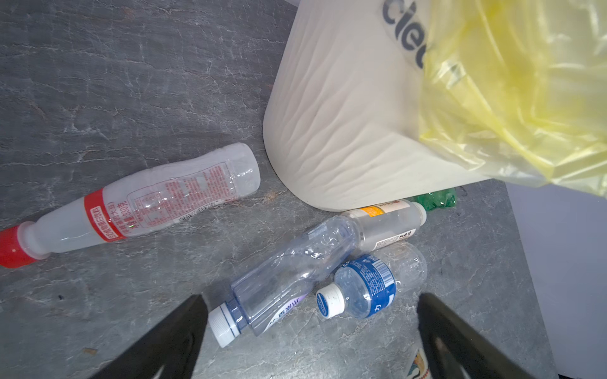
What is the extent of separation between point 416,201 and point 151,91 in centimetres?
45.0

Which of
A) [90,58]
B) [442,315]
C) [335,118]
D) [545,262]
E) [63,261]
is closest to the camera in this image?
[442,315]

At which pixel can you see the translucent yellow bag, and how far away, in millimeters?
(525, 98), 82 millimeters

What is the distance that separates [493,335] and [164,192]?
602 mm

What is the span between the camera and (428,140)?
11.6cm

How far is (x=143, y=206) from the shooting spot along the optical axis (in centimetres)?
18.5

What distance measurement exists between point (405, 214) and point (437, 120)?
0.235m

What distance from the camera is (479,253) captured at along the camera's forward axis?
0.465 m

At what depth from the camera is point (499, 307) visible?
1.466 feet

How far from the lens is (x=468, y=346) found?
0.064 meters

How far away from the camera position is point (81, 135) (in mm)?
219

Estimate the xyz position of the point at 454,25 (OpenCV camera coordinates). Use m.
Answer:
(0.056, -0.057, 0.081)

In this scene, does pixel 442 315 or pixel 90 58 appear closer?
pixel 442 315

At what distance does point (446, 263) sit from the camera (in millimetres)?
411

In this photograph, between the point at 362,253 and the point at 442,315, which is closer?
the point at 442,315

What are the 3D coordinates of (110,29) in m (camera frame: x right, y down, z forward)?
(-0.239, -0.178, 0.258)

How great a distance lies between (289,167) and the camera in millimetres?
260

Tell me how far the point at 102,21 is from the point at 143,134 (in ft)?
0.466
